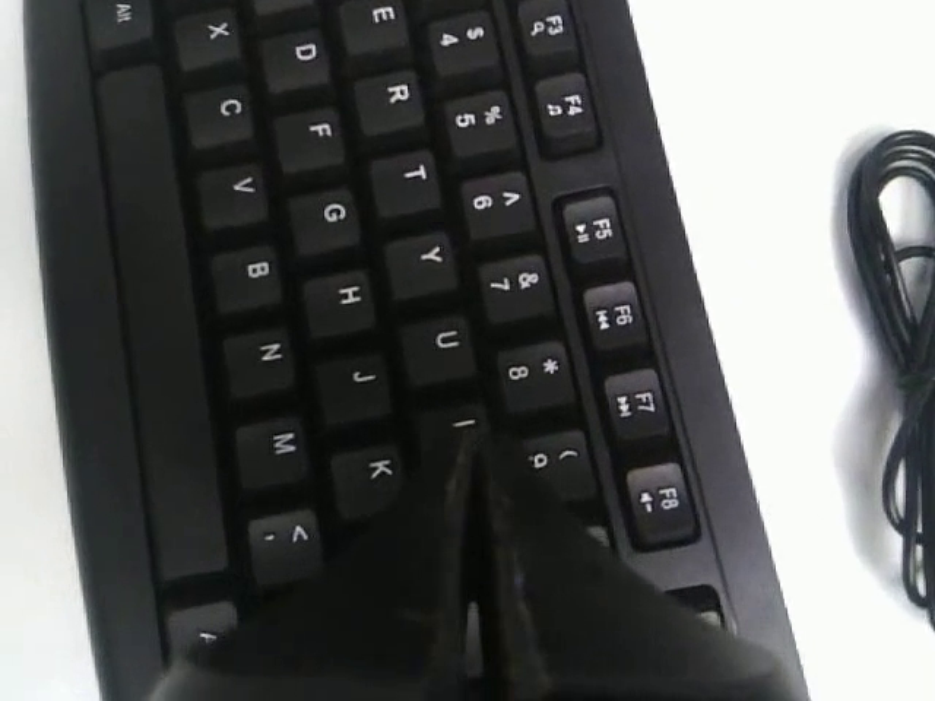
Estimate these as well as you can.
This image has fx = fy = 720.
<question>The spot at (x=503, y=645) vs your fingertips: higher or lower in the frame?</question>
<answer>lower</answer>
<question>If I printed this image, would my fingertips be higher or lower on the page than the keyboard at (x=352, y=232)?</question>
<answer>lower</answer>
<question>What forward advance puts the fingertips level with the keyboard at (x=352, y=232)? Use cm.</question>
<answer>5.4 cm</answer>
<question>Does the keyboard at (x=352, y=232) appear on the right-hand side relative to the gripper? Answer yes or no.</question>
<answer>no</answer>
